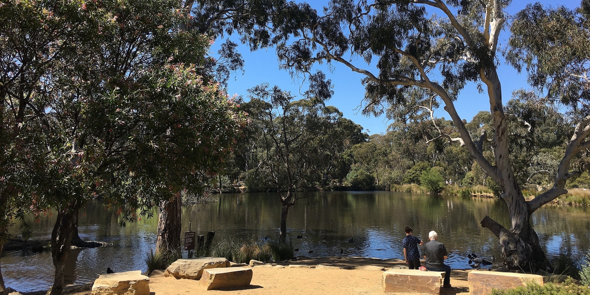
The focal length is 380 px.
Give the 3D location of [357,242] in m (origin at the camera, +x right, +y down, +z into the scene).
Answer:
(2.62, 3.99, 15.98)

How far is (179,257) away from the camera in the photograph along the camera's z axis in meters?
8.70

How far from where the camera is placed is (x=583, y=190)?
29484 mm

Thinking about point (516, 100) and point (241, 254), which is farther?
point (516, 100)

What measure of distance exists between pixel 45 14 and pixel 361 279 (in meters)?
6.24

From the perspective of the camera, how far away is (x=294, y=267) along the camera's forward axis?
8383 millimetres

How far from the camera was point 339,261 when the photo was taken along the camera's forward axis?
10594 mm

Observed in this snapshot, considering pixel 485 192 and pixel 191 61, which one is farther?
pixel 485 192

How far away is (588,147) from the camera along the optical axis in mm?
9844

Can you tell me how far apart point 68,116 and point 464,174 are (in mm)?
51395

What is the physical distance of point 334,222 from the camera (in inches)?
873

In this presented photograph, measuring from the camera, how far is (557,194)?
32.0 ft

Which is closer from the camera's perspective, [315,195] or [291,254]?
[291,254]

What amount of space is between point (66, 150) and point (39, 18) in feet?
4.66

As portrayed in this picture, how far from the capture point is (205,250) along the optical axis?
9.05 m

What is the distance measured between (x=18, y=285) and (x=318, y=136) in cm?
1035

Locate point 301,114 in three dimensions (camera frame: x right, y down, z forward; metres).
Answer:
(0.26, -1.32, 15.17)

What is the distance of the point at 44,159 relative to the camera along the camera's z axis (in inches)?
145

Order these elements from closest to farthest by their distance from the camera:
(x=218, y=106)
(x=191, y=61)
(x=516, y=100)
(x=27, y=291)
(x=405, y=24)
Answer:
1. (x=218, y=106)
2. (x=191, y=61)
3. (x=27, y=291)
4. (x=405, y=24)
5. (x=516, y=100)

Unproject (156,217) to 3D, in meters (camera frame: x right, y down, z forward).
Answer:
(-8.48, 4.30, 23.31)

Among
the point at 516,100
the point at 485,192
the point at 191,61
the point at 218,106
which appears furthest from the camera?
the point at 485,192

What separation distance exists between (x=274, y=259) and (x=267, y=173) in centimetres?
676

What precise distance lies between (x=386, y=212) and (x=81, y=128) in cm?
2453
